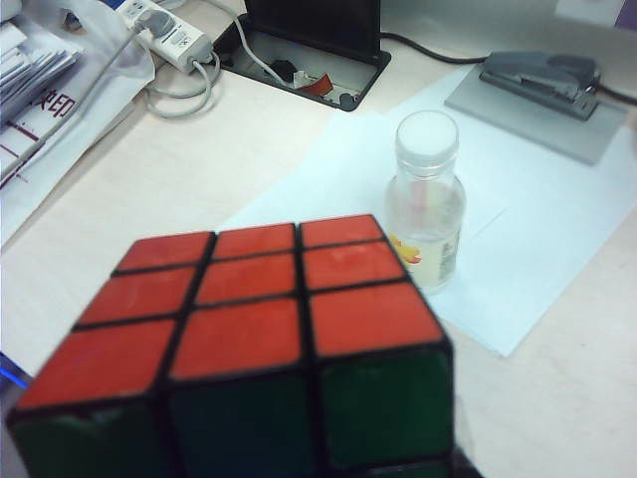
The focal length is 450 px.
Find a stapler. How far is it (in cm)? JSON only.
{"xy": [543, 71], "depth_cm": 50.6}
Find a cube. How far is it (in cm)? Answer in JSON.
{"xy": [257, 309], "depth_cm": 7.8}
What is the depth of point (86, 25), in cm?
68.8
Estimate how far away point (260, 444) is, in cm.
6.7
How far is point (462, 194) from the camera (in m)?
0.344
